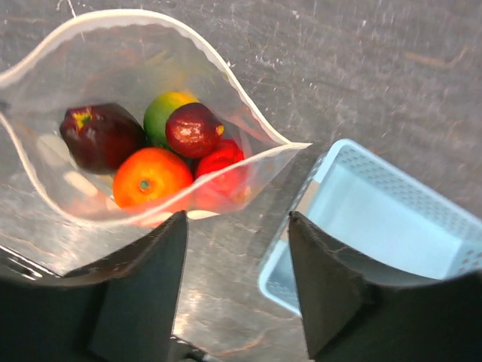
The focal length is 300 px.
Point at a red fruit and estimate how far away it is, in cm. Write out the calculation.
Location: (194, 131)
Opposite edges: (173, 112), (212, 151)
Apparent span = √((212 - 173)² + (151 - 112)²) = 55 px
Actual span ≈ 4.9 cm
Distance from the camera = focal length · actual span / apparent span = 300 · 4.9 / 55 = 26.7 cm
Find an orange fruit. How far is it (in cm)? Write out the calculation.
Location: (154, 173)
Opposite edges: (113, 184), (185, 164)
Apparent span = √((185 - 113)² + (184 - 164)²) = 75 px
Actual span ≈ 6.9 cm
Distance from the camera = focal length · actual span / apparent span = 300 · 6.9 / 75 = 27.6 cm
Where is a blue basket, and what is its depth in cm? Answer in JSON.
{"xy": [367, 204], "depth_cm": 43.7}
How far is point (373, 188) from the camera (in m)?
0.438
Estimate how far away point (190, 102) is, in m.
0.278
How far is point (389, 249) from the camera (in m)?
0.439
